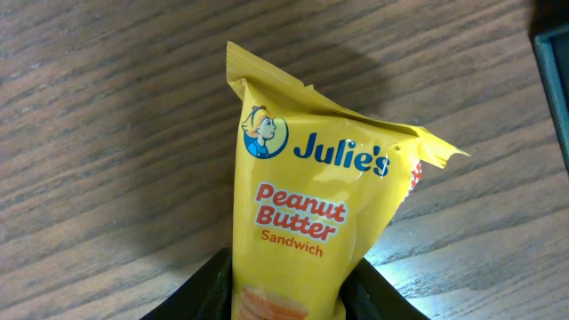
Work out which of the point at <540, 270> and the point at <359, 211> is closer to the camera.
The point at <359, 211>
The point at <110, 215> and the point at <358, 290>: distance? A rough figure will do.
86 mm
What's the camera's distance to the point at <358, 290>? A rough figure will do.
71 mm
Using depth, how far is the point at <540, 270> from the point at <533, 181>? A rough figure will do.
36 mm
